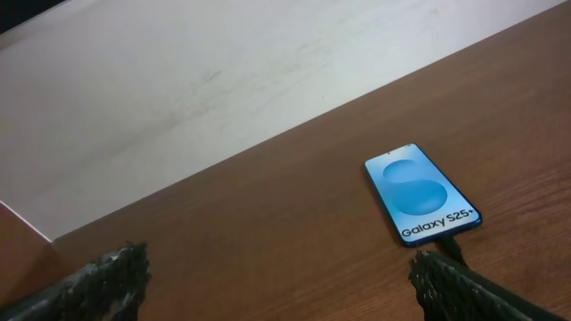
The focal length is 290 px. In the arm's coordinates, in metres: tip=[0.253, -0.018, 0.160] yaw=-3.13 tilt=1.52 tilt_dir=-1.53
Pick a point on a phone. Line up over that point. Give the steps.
Phone: at (433, 213)
Spot straight below the gripper: below the picture
Gap right in the picture ≈ 0.089 m
Gap up in the picture ≈ 0.162 m
Picture right, in the arm's axes = (cos(yaw), sin(yaw)) = (cos(-3.13), sin(-3.13)) = (-1.000, -0.012)
Picture up, in the arm's axes = (-sin(yaw), cos(yaw)) = (0.012, -1.000)
Move = gap right · picture right + gap up · picture up = 0.089 · (-1.000, -0.012) + 0.162 · (0.012, -1.000) = (-0.087, -0.163) m
New position = tip + move = (0.253, -0.018) + (-0.087, -0.163) = (0.166, -0.181) m
Length of the move = √((-0.087)² + (-0.163)²) = 0.185 m
Already lined up (within 0.02 m)? 0.185 ≥ 0.02, so no
